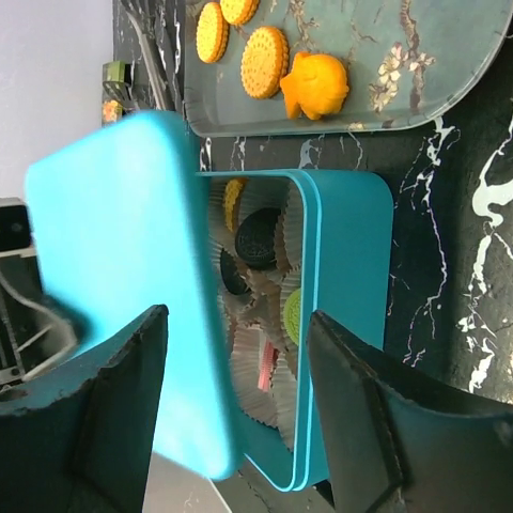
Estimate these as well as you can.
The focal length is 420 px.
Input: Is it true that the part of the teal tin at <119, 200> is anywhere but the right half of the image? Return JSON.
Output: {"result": "yes"}
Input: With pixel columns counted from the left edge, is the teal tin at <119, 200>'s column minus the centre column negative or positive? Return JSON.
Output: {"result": "negative"}
